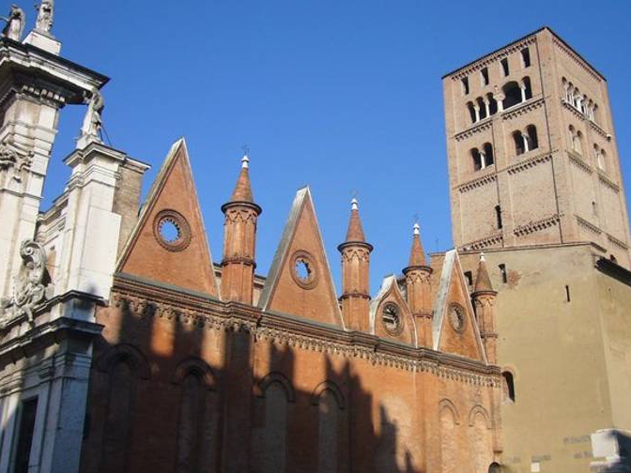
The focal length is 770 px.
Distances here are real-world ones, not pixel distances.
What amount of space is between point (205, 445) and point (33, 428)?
4012 mm

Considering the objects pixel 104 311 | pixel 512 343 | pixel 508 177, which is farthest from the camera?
pixel 508 177

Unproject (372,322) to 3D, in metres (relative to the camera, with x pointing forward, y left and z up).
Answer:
(24.40, -1.81, -2.73)

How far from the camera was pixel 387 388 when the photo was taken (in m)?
23.8

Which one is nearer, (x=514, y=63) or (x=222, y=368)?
(x=222, y=368)

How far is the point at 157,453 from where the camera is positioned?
18.0 m

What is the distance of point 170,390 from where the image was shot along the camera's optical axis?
61.4 feet

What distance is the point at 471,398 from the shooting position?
26.4 m

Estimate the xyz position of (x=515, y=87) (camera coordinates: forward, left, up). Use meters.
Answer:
(41.51, -10.80, 8.05)

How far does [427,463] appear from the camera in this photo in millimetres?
23507

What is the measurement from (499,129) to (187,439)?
89.0ft

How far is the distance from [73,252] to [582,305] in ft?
54.5

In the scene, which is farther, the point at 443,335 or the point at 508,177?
the point at 508,177

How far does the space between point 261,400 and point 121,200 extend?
249 inches

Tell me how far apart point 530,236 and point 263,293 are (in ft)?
61.9

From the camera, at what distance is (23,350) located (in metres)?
18.0

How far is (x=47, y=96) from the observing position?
71.8ft

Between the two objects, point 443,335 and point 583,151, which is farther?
point 583,151

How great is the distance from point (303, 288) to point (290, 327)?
176 cm

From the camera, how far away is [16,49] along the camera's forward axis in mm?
20868

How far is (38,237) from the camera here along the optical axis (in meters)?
21.0

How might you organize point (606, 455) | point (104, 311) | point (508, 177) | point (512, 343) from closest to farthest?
point (104, 311)
point (606, 455)
point (512, 343)
point (508, 177)

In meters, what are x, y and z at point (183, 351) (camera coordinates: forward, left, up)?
(19.21, 3.27, -2.86)
